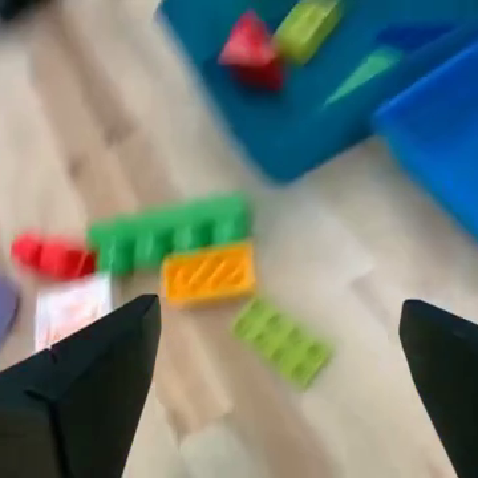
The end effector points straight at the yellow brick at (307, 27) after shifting 4 cm to the right and 10 cm up.
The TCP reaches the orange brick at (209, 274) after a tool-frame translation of 3 cm to the left, 7 cm down and 18 cm forward.
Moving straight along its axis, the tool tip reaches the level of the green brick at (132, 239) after 21 cm.
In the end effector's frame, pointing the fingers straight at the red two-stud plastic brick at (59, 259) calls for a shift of 15 cm to the left and 7 cm down.
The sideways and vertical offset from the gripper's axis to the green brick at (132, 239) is 9 cm to the left and 6 cm down.
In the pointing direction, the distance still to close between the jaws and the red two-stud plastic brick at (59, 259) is 21 cm.
